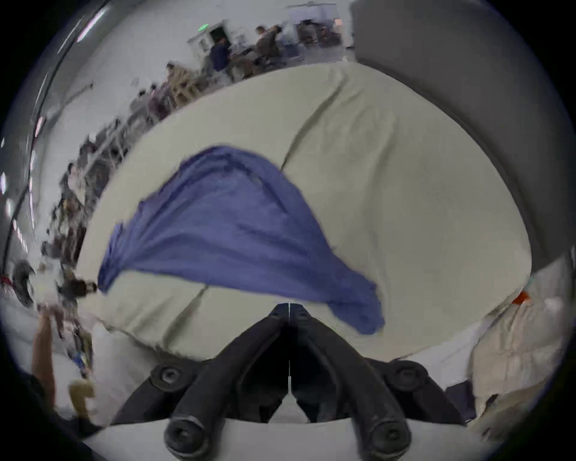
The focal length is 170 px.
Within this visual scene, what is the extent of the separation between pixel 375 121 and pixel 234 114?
49.9 centimetres

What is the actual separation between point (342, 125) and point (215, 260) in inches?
16.47

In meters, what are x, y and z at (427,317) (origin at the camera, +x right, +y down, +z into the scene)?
(0.198, 0.123, 0.166)

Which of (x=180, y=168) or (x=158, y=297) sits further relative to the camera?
(x=180, y=168)

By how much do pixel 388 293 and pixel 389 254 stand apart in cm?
5.7

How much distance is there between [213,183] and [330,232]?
0.28 meters

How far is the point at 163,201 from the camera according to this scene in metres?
0.38

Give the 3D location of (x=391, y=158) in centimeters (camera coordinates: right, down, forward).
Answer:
(21.3, -14.9, 29.0)

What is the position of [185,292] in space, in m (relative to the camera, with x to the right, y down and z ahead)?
(-0.182, 0.109, 0.254)

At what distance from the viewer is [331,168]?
0.30 metres

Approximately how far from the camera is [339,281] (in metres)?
0.22

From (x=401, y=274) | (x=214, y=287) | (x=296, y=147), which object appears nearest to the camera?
(x=401, y=274)

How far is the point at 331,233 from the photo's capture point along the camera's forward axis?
252mm

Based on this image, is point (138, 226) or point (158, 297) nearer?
point (158, 297)

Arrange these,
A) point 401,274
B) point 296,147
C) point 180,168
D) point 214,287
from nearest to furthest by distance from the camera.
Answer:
point 401,274
point 214,287
point 296,147
point 180,168

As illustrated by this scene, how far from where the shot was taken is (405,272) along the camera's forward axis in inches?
7.98

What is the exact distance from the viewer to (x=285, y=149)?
356mm

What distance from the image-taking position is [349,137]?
0.34m

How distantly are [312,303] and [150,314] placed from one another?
0.32m

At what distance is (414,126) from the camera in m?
0.32

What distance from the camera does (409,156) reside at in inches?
11.16

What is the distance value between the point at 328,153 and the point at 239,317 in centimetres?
34.2

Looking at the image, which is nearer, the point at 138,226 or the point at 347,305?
the point at 347,305
